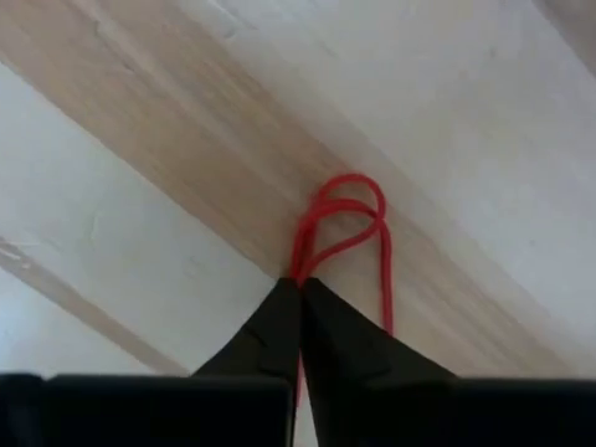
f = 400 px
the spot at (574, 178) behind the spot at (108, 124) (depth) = 2.3 cm
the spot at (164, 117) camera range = 8.9 cm
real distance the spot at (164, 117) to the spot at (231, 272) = 4.1 cm
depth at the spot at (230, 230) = 9.9 cm
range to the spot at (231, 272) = 10.3 cm
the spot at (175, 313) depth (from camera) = 10.4 cm
